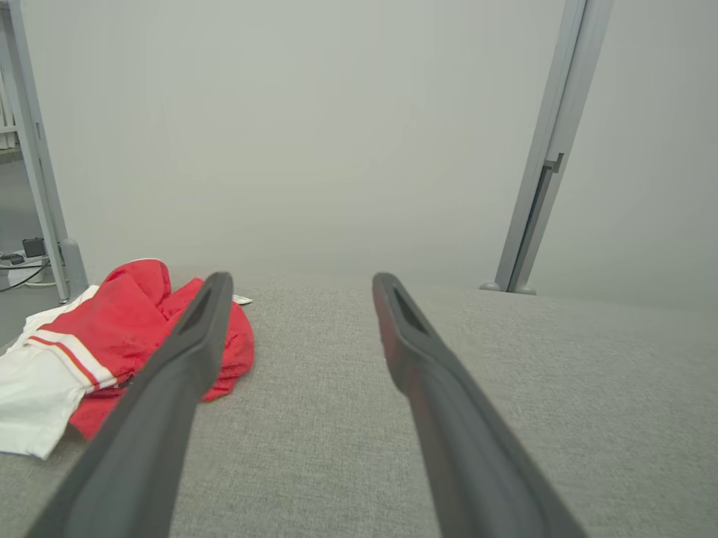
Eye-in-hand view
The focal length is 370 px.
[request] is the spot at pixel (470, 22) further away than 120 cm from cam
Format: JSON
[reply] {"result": false}
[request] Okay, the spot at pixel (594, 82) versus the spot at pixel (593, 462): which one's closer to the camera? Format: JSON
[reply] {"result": "spot at pixel (593, 462)"}
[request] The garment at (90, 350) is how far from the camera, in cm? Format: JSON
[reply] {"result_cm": 23.8}
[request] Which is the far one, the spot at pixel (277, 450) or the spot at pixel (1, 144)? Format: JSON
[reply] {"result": "spot at pixel (1, 144)"}
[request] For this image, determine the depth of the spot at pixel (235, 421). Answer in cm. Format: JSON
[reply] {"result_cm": 24.9}
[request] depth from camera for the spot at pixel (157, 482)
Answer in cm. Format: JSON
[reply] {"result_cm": 5.5}
